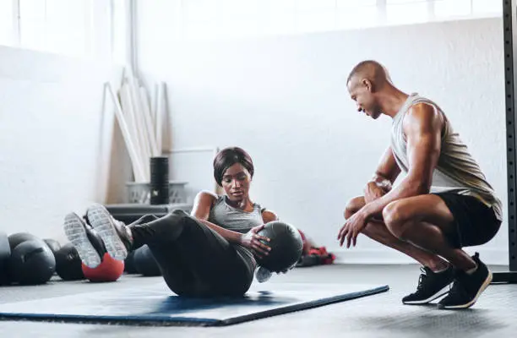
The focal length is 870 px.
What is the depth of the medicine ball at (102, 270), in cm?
585.5
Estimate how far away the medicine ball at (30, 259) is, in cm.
566.4
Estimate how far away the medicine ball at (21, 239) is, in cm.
581.2
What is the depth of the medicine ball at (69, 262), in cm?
603.9
